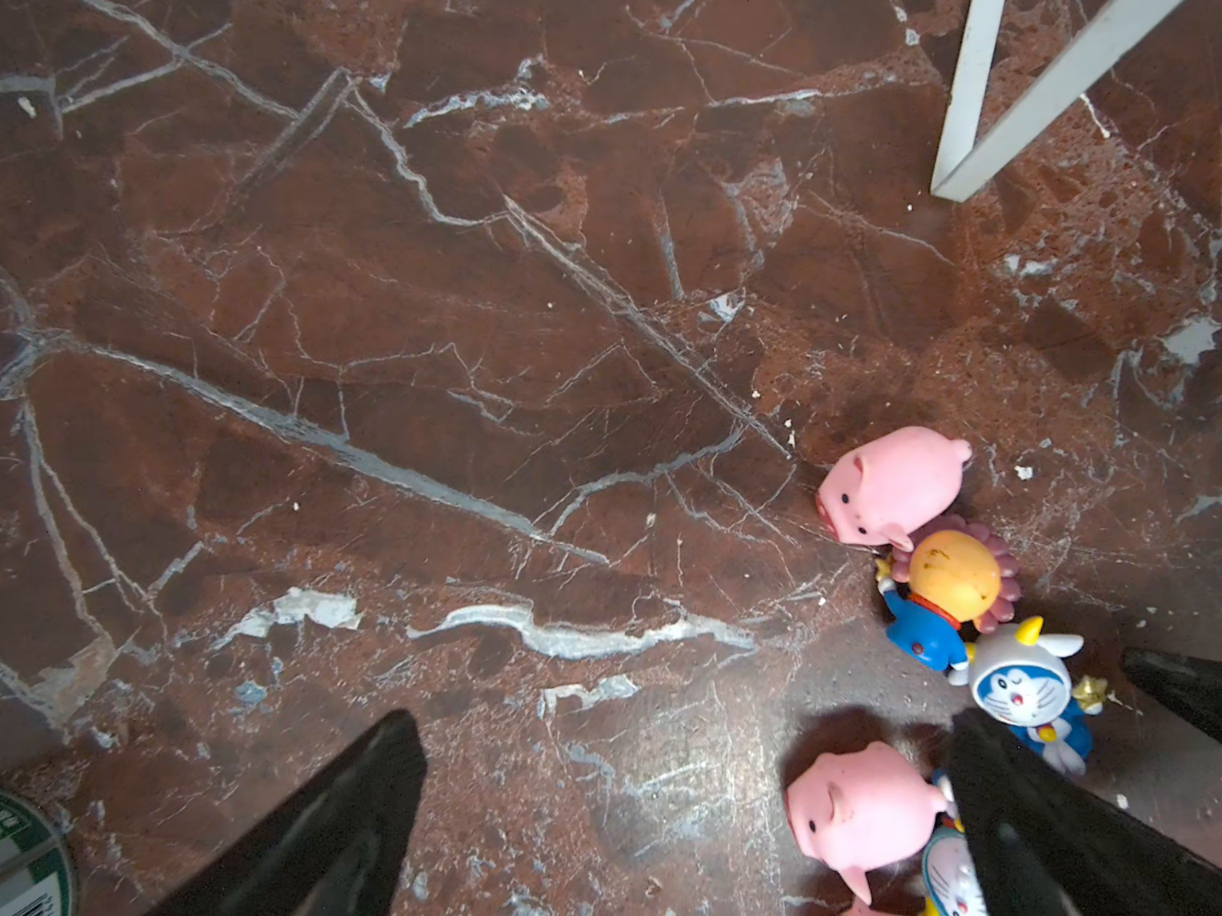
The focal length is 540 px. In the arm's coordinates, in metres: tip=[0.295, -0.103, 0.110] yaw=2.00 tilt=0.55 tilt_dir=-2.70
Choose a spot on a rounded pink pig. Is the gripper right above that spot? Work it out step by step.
Rounded pink pig: pixel (893, 481)
Spot straight below the gripper: (682, 607)
Error right in the image ≈ 0.068 m
Error up in the image ≈ 0.043 m
Image right, in the arm's axes = (cos(yaw), sin(yaw)) = (cos(2.00), sin(2.00)) = (-0.416, 0.909)
Image up, in the arm's axes = (-sin(yaw), cos(yaw)) = (-0.909, -0.416)
Move = error right * image right + error up * image up = 0.068 * (-0.416, 0.909) + 0.043 * (-0.909, -0.416) = (-0.067, 0.044) m
New position = tip + move = (0.295, -0.103) + (-0.067, 0.044) = (0.228, -0.059) m
Length of the move = sqrt((-0.067)^2 + 0.044^2) = 0.080 m
Lined up (within 0.02 m)? 0.080 >= 0.02, so no
